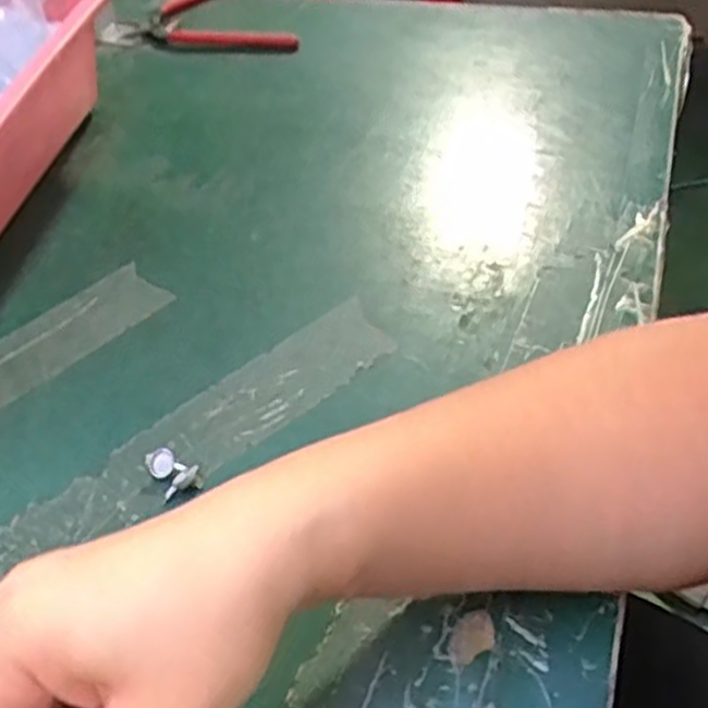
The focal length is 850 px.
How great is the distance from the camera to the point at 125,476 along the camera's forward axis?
1.171ft

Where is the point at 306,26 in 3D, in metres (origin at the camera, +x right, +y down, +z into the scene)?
(-0.035, -0.240, 0.625)

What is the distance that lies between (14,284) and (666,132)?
37.8 centimetres

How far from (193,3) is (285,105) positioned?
0.598 ft

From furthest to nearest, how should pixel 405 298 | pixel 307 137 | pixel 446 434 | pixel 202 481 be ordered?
pixel 307 137
pixel 405 298
pixel 202 481
pixel 446 434

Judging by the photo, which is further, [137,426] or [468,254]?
[468,254]

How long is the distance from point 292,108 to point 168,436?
0.908 feet

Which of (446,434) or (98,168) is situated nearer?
(446,434)

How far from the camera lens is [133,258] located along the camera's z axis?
46.1cm

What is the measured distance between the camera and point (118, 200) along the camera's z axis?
499 millimetres

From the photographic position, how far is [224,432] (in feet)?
1.22

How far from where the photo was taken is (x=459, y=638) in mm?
294

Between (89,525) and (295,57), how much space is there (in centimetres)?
39.0

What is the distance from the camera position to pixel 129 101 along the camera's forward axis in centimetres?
57.8

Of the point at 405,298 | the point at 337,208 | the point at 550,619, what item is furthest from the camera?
the point at 337,208

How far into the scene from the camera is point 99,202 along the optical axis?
49.8cm

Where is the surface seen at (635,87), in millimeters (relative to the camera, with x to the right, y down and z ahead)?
(179, -169, 542)

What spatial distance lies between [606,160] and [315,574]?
35.4 centimetres

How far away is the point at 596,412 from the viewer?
273mm

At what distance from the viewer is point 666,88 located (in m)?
0.53

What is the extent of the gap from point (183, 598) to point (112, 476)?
15.0cm

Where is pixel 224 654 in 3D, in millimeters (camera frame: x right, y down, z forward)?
(-34, 79, 221)

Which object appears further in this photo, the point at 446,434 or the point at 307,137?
the point at 307,137
